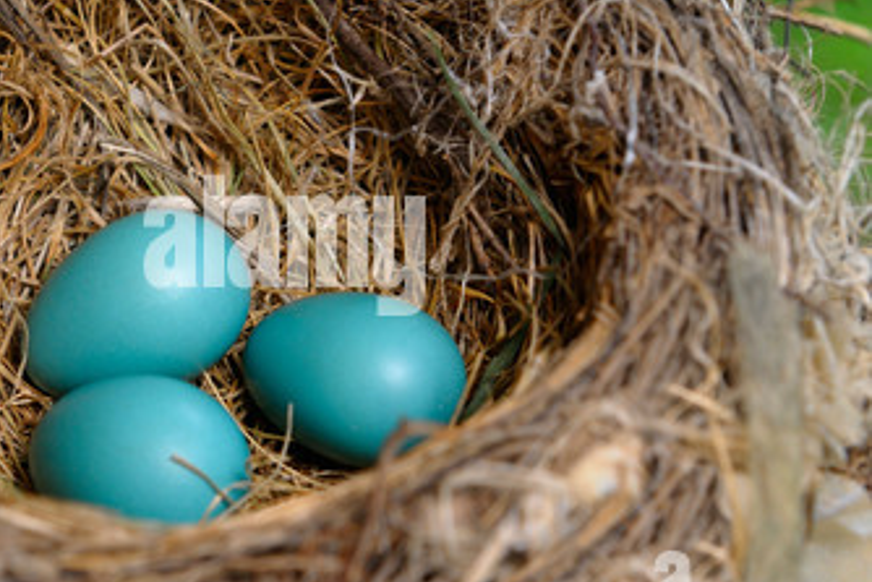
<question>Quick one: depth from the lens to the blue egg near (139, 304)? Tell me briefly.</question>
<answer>Estimated at 19.5cm.</answer>
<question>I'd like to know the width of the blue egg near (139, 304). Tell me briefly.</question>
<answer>Approximately 1.9cm.</answer>
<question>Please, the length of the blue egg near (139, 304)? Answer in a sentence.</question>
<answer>It's about 2.7cm long.</answer>
